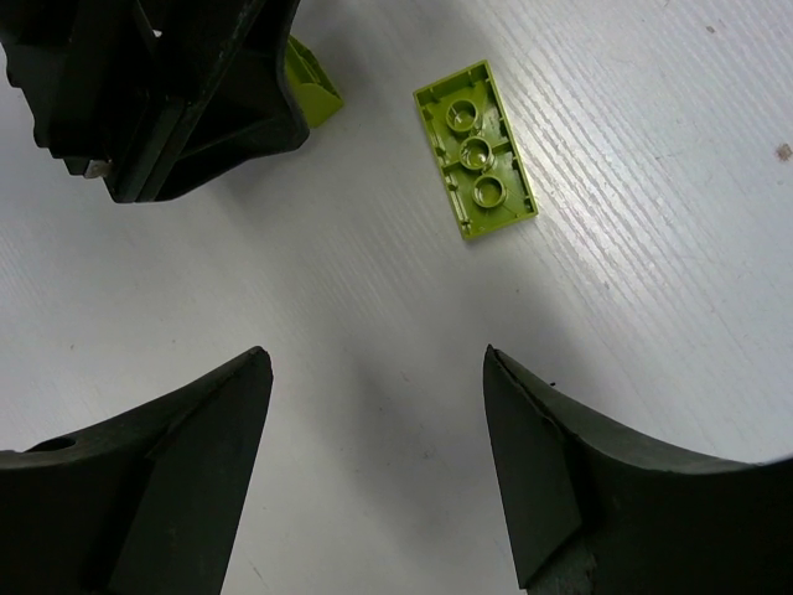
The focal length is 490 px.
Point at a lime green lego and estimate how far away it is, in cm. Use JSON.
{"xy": [461, 108], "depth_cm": 19.7}
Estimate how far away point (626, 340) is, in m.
0.210
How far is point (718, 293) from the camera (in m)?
0.198
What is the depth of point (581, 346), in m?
0.215
